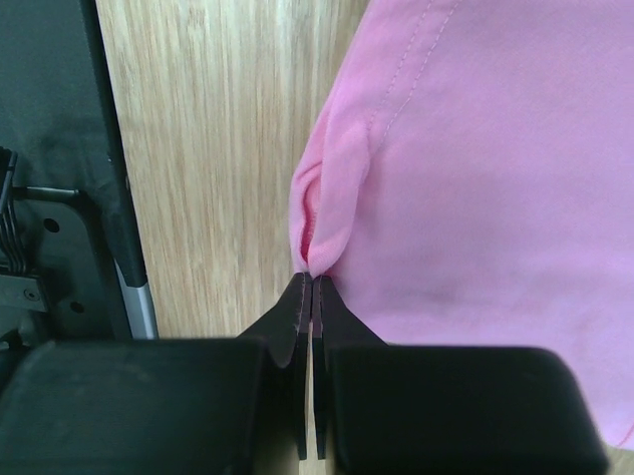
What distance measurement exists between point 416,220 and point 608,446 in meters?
0.16

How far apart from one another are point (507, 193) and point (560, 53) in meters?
0.04

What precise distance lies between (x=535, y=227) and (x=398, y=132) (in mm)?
59

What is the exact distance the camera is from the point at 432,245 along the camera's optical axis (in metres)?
0.14

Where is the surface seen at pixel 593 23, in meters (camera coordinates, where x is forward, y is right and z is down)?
(0.105, 0.075, -0.058)

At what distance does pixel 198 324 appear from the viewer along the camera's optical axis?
18.0cm

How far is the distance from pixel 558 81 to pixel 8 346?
0.23 m

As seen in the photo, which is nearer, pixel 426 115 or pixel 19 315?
pixel 426 115

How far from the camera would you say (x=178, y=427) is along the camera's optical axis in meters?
0.03

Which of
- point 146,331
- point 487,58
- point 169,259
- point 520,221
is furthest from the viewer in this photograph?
point 146,331

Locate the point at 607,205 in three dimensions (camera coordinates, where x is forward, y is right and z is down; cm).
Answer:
(12.9, 9.7, -1.1)

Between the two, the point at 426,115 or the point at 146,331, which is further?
the point at 146,331

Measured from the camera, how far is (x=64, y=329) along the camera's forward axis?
0.593 feet

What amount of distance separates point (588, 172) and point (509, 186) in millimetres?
24

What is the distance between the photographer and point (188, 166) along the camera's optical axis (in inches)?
5.59

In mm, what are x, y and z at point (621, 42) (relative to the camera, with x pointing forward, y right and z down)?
(107, 84, -54)

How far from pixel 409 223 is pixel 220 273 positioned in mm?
80

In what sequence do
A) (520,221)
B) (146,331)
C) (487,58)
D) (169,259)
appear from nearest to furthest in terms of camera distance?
(487,58), (520,221), (169,259), (146,331)

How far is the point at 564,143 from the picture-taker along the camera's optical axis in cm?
12.1

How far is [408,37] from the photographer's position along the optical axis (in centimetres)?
11.3

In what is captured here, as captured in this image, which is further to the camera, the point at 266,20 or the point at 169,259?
the point at 169,259

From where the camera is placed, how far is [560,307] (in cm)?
14.8

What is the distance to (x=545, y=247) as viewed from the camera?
0.452 feet
